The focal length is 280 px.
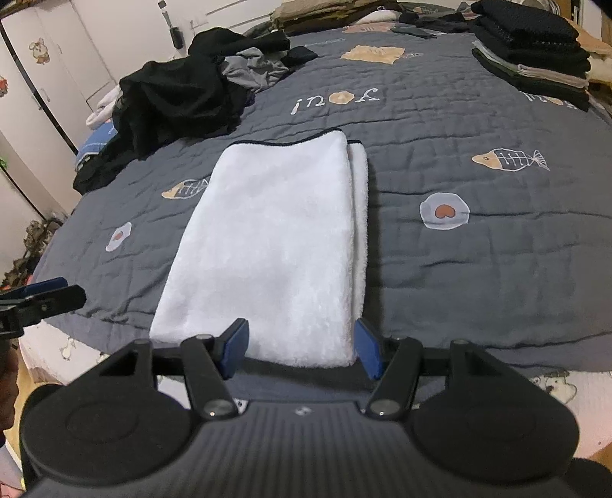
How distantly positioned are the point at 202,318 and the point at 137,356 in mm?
204

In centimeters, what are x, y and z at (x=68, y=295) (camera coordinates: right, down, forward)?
(-17.3, 2.9, 15.7)

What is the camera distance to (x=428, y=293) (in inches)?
10.66

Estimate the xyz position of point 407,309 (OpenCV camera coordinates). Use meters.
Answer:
(0.106, 0.053, 0.270)

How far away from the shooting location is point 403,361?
0.252 ft

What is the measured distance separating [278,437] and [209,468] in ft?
0.049

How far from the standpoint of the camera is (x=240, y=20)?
132.5cm

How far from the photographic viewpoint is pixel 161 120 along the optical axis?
61.3 centimetres

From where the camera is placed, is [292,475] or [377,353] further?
[377,353]

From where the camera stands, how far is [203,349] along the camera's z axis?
86 mm

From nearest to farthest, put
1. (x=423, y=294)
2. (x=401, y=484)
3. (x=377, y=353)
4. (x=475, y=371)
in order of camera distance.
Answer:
(x=401, y=484)
(x=475, y=371)
(x=377, y=353)
(x=423, y=294)

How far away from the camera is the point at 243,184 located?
35.0 centimetres

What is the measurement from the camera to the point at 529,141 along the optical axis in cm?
34.1

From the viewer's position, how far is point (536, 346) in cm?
20.4

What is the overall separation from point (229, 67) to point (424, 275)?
76.4 centimetres

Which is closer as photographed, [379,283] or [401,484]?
[401,484]

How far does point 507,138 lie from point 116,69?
275.0 cm

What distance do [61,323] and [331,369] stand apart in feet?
1.869

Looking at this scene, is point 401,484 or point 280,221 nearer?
point 401,484

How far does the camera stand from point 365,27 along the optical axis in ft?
3.259

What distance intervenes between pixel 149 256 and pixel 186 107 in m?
0.372

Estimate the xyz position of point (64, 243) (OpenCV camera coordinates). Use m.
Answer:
(-0.624, -0.034, 0.553)

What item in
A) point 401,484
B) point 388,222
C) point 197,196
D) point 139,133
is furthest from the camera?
point 139,133
